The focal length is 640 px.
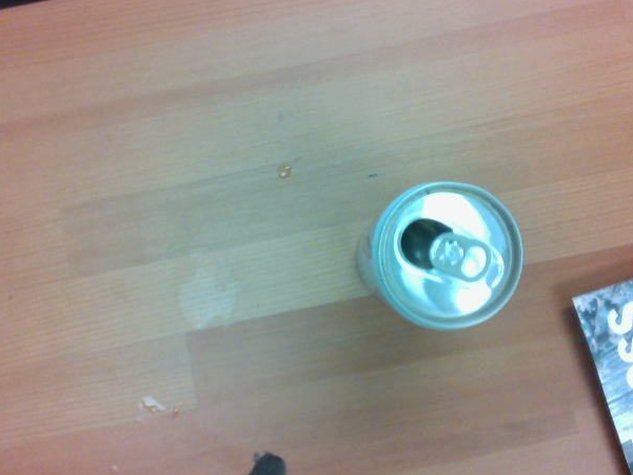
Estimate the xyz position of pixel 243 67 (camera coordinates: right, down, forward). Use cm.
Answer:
(-4.1, -9.6, 35.9)

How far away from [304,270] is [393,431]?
9.8 centimetres

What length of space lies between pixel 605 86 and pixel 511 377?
0.170 meters

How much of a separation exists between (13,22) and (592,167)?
334 mm

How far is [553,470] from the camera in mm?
344

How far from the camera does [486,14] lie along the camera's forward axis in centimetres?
36.2

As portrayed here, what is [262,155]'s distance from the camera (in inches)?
14.02

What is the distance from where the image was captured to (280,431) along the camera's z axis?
0.344 meters

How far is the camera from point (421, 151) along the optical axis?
0.357 meters

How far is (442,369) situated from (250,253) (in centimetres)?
12.2

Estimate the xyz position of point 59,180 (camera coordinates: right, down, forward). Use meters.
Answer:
(-0.142, -0.032, 0.355)

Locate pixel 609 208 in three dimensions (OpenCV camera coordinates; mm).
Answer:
(161, -16, 355)

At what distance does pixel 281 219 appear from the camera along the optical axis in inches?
13.91

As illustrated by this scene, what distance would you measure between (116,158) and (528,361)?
25.1cm

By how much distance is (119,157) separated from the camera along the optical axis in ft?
1.167

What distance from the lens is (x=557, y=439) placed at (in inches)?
13.60

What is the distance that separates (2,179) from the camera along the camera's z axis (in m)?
0.355

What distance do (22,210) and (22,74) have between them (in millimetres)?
77
